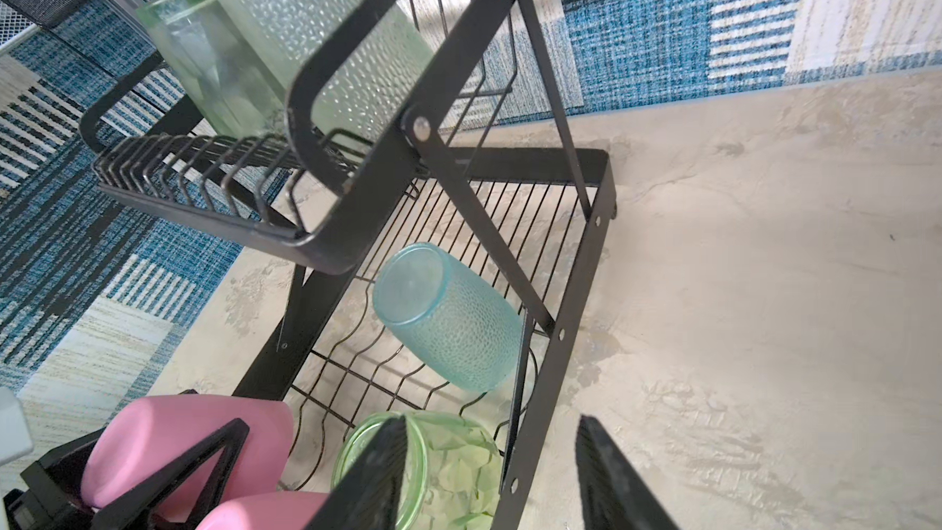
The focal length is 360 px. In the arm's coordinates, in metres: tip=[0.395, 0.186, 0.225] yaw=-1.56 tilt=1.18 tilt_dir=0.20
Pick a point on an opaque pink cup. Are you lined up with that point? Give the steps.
Opaque pink cup: pixel (159, 426)
Going straight down, the gripper lands at: (612, 503)
Error right in the image ≈ -0.258 m
Error up in the image ≈ 0.038 m
Image right, in the arm's axes = (cos(yaw), sin(yaw)) = (cos(-1.56), sin(-1.56)) = (0.011, -1.000)
Image up, in the arm's axes = (-sin(yaw), cos(yaw)) = (1.000, 0.011)
Move = error right × image right + error up × image up = -0.258 × (0.011, -1.000) + 0.038 × (1.000, 0.011) = (0.035, 0.258) m
New position = tip + move = (0.395, 0.186) + (0.035, 0.258) = (0.430, 0.444) m
Length of the move = √(0.035² + 0.258²) = 0.260 m
Lined up (within 0.02 m)? 0.260 ≥ 0.02, so no
